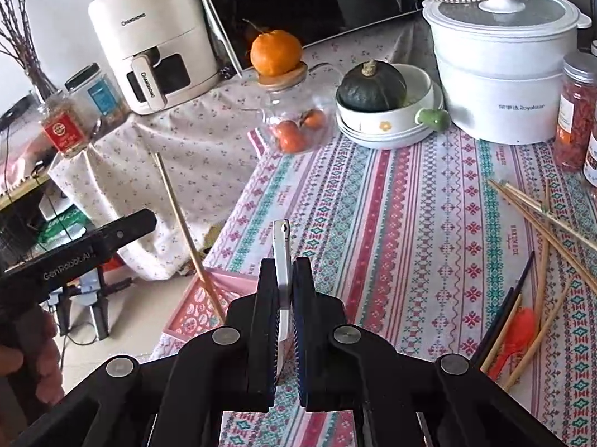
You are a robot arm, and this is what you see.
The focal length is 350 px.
- If the photo is rotated 90 degrees clockwise, which ends up farther left: the dark squash at pixel <373, 86> or the red utensil at pixel <522, 330>?
- The red utensil
- If a cursor that belongs on the dark squash at pixel <373, 86> sat on the red utensil at pixel <522, 330> instead, which way would it be off, left or right?
- Right
- Rejecting the object shown lower in the frame, which of the dark squash at pixel <373, 86> or the red utensil at pixel <522, 330> would be chosen?
- The dark squash
- Would an on-camera flash light the dark squash at pixel <373, 86> less strongly than the red utensil at pixel <522, 330>?
- Yes
- If a pan meant to centre the red utensil at pixel <522, 330> went the wrong way, which edge of the view would the red utensil at pixel <522, 330> drift toward, right or left?
- Right
- If a sensor reports each object's distance from the lens in meters, which reading would be higher, the red utensil at pixel <522, 330> or the dark squash at pixel <373, 86>?
- The dark squash
